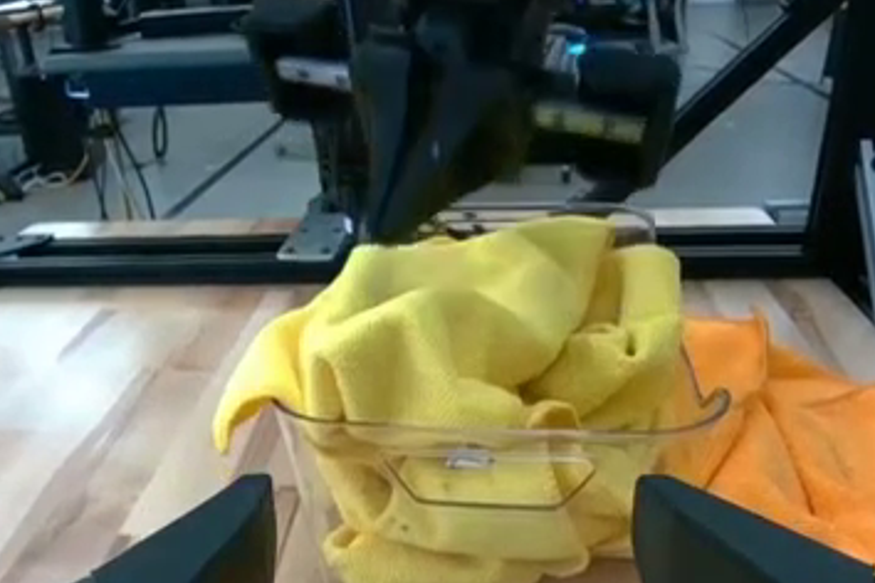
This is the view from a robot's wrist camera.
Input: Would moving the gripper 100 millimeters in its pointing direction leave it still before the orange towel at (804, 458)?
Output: yes
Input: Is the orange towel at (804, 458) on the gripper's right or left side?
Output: right
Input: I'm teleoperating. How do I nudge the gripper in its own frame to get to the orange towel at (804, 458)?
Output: right: 194 millimeters; down: 119 millimeters; forward: 255 millimeters
